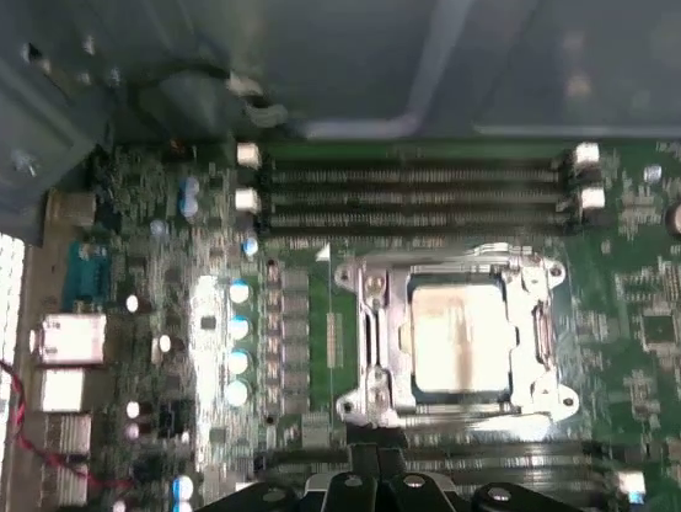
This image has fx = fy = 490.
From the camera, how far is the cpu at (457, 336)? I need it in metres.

Approximately 0.204m.

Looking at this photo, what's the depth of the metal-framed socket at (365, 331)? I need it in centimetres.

Roughly 20.8cm from the viewpoint.

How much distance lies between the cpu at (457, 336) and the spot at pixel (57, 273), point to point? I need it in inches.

Best guess: 6.5in.

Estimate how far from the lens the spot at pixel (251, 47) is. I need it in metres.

Somewhere near 0.169m.

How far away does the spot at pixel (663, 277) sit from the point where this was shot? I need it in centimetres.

The depth is 22.0cm.

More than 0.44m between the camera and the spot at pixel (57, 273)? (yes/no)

No

